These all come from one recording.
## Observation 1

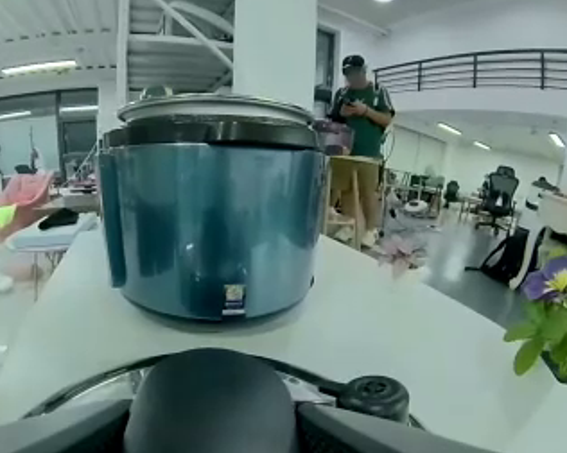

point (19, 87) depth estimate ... 11.5 ft
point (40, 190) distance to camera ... 7.3 ft
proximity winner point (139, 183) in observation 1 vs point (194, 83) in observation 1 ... point (139, 183) in observation 1
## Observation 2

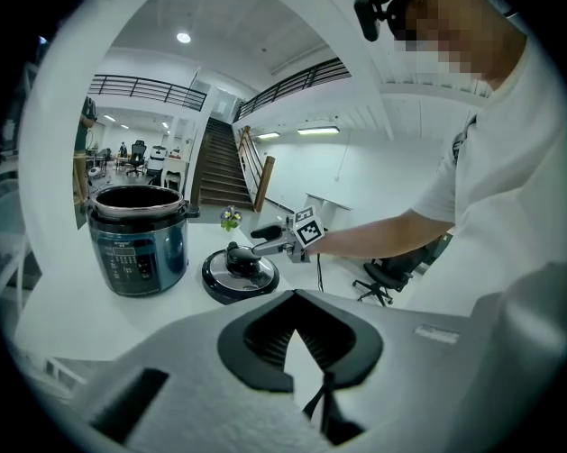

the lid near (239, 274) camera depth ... 1.2 ft
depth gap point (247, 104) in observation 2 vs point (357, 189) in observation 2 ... 5.6 ft
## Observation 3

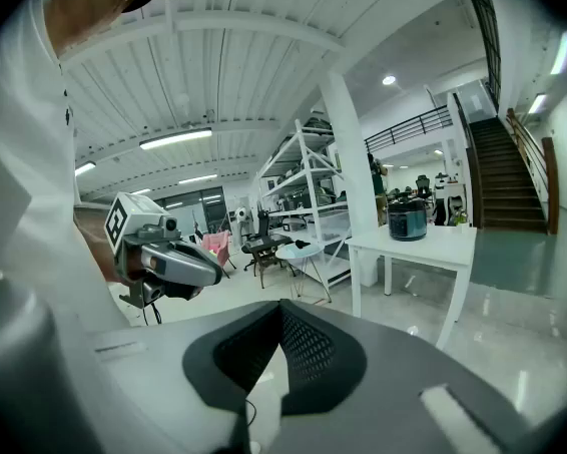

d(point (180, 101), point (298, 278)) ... 10.4 ft
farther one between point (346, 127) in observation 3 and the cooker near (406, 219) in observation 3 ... point (346, 127) in observation 3
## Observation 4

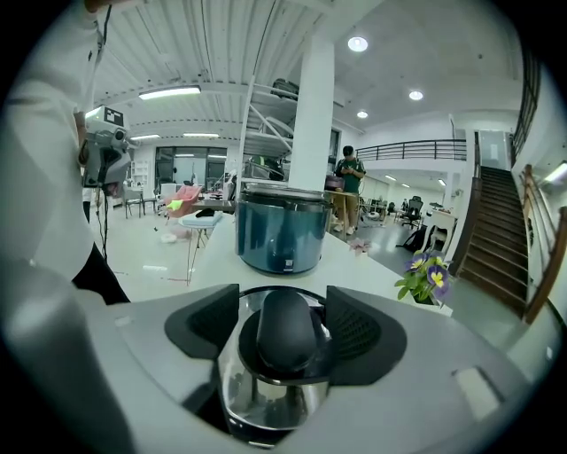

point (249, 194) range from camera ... 1.0 ft
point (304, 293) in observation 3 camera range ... 6.0 ft
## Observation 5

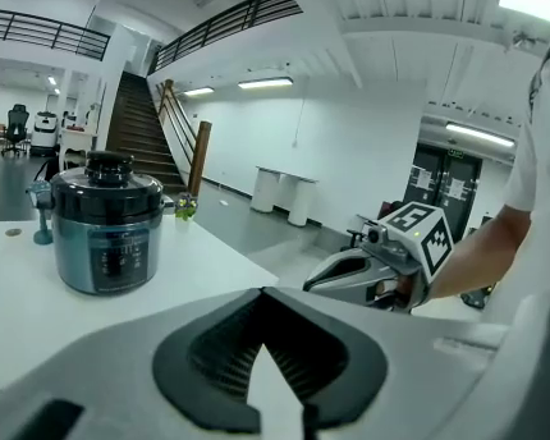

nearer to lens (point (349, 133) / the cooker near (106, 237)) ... the cooker near (106, 237)
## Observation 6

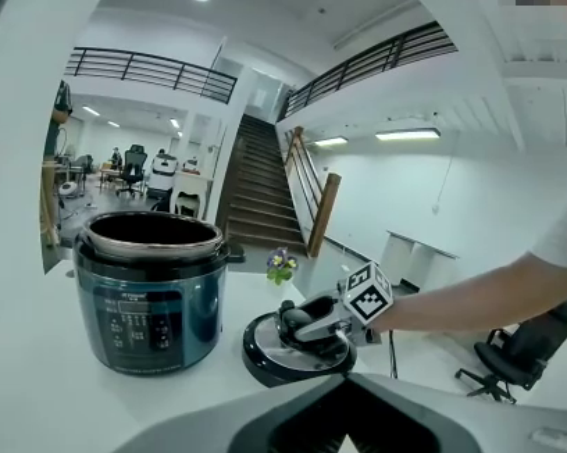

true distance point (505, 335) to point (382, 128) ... 12.7 ft
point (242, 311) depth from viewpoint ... 1.8 ft
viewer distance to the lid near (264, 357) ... 1.1 ft
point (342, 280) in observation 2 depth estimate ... 6.3 ft
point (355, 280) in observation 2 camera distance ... 6.6 ft
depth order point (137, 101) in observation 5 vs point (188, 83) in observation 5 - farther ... point (188, 83) in observation 5
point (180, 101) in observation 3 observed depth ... 5.0 ft
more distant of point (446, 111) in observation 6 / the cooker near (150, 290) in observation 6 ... point (446, 111) in observation 6
